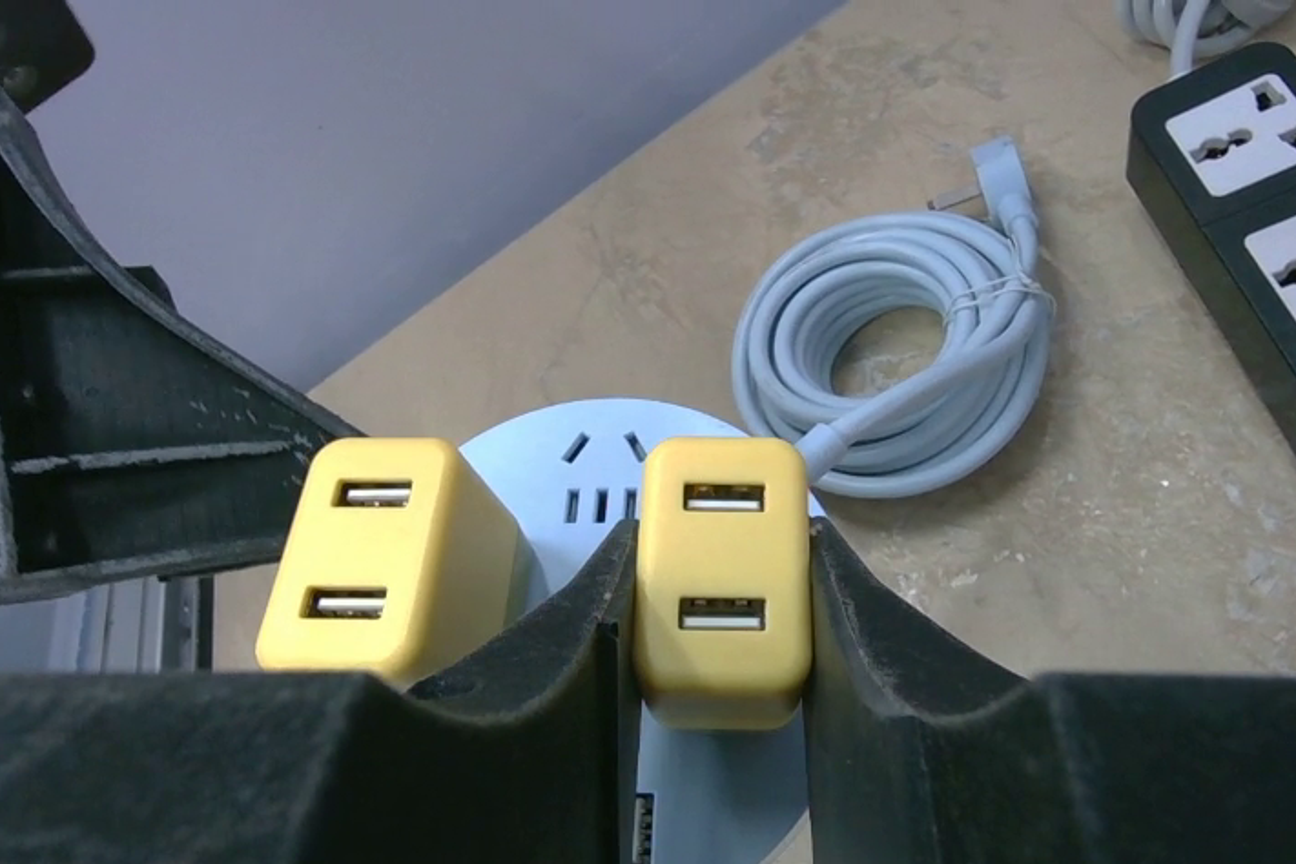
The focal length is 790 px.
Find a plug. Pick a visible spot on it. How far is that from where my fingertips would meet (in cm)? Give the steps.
Where the fingertips would meet: at (724, 531), depth: about 15.0 cm
Plug: at (720, 596), depth: about 11.2 cm
Forward = object depth - fingertip depth = 11.2 - 15.0 = -3.8 cm
Right of the fingertips: about 0.0 cm
Down from the fingertips: about 0.5 cm
Distance = sqrt(forward^2 + right^2 + down^2) = sqrt((-3.8)^2 + 0.0^2 + 0.5^2) = 3.8 cm
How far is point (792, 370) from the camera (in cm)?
29.3
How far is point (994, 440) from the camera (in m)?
0.260
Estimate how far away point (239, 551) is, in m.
0.168
